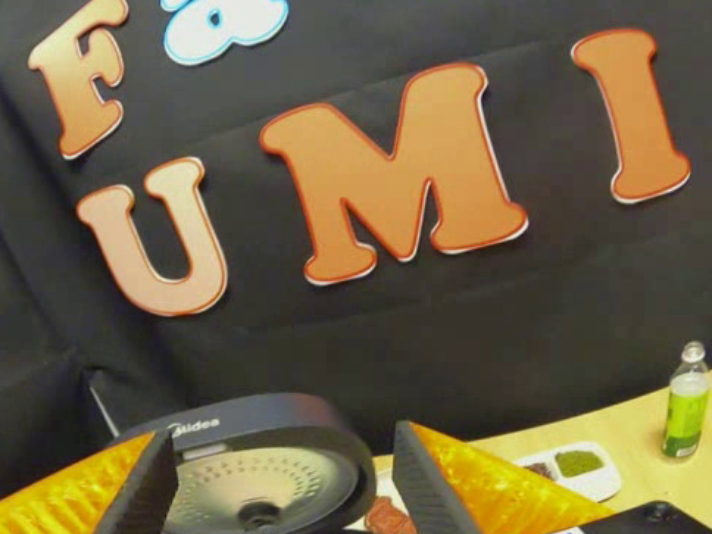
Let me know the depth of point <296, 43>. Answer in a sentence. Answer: Point <296, 43> is at a depth of 67.0 centimeters.
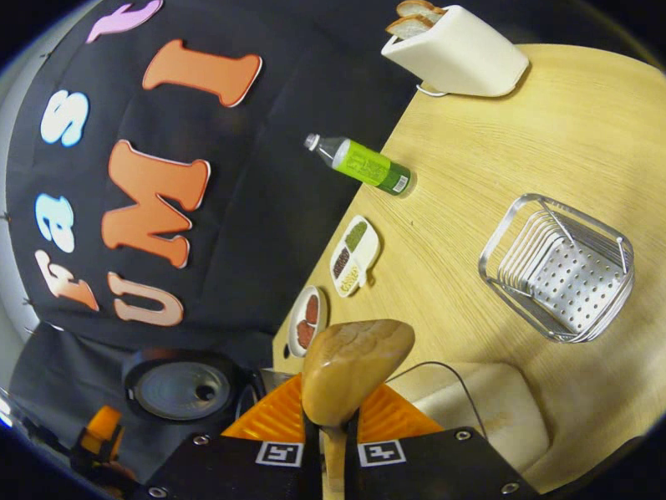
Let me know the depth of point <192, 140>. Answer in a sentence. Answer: Point <192, 140> is at a depth of 53.0 centimeters.
